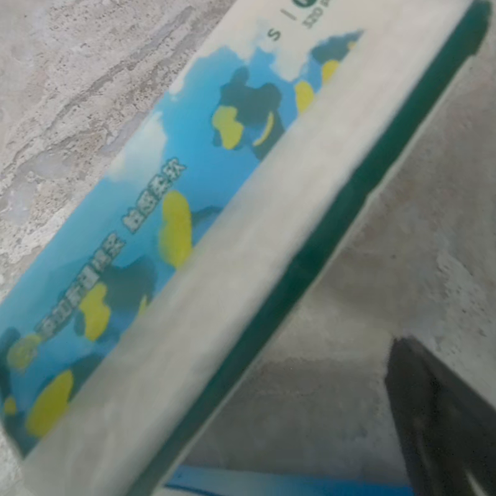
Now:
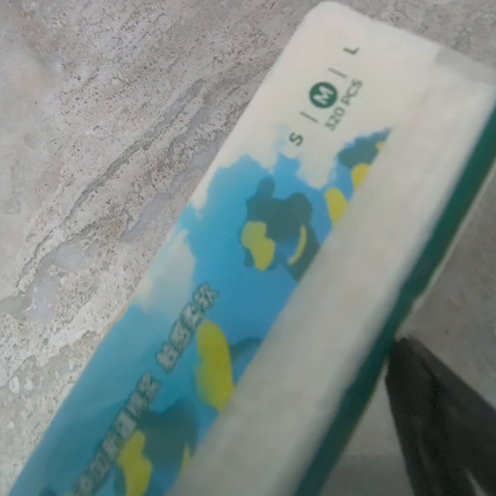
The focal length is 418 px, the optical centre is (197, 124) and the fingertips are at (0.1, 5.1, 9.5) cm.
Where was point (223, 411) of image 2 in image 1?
[180, 269]
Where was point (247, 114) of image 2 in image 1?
[230, 11]
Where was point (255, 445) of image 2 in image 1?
[207, 298]
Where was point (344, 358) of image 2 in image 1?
[295, 229]
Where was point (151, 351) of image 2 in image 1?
[118, 214]
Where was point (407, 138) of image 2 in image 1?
[378, 40]
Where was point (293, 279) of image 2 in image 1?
[256, 158]
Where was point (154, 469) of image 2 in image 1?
[112, 314]
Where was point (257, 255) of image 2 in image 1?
[225, 136]
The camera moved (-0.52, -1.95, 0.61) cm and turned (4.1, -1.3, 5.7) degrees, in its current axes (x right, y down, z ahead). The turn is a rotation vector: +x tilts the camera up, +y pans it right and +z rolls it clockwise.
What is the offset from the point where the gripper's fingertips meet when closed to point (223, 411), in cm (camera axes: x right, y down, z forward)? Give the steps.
Match in image 1: (180, 269)
Lens distortion: small
Corrected for the turn = (180, 269) rotated by (-4.1, 1.3, -5.7) degrees = (206, 304)
Disparity in y = 304 - 411 = -107 px
Pixels from centre = 304 - 124 = 180 px
Depth = (focal length · move down - pixels from centre · move ahead) / disparity = (418 · (-1.95) - 180 · 0.61) / (-107) = (-815.1 - 109.8) / (-107) = -924.9 / (-107) = 8.6 cm
Right of the camera ≈ 0.5 cm
Down from the camera ≈ 5.5 cm
Offset = (right, down, depth) - fingertips = (0.5, 5.5, 8.6) - (0.1, 5.1, 9.5) = (0.4, 0.4, -0.9) cm
If I closed now, would that point be between the fingertips? yes
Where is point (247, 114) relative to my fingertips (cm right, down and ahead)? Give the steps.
Match in image 1: (230, 11)
Lens distortion: small, but non-square pixels can throw off triangulation
Depth ≈ 11.2 cm
Right of the camera = (x - centre x) · depth / focal length = (247 - 197) · 11.2 / 418 = 1.3 cm
Down from the camera = (y - centre y) · depth / focal length = (114 - 124) · 11.2 / 418 = -0.3 cm
Offset = (right, down, depth) - fingertips = (1.3, -0.3, 11.2) - (0.1, 5.1, 9.5) = (1.2, -5.4, 1.7) cm
If I closed now, would that point be between the fingertips? no
